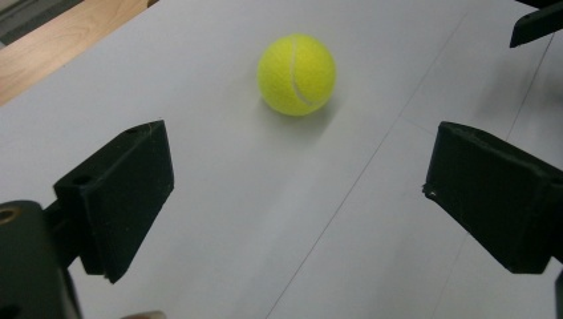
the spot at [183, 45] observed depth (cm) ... 30.3
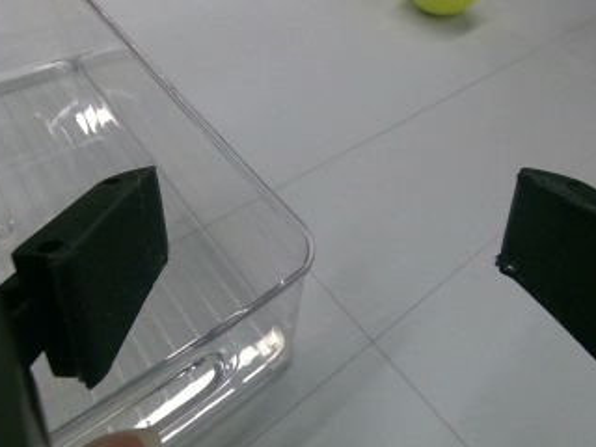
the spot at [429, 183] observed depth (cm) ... 22.5
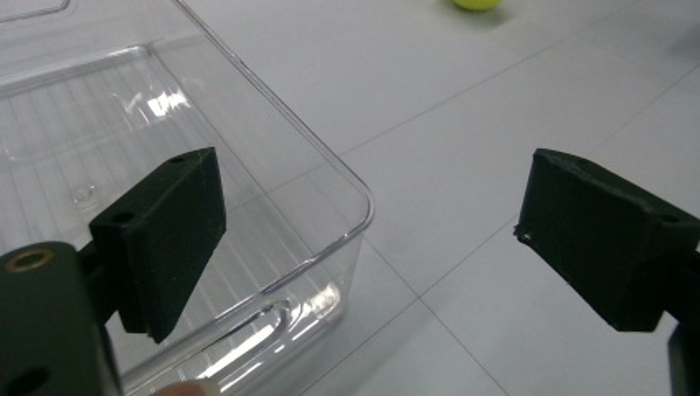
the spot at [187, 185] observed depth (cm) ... 8.1
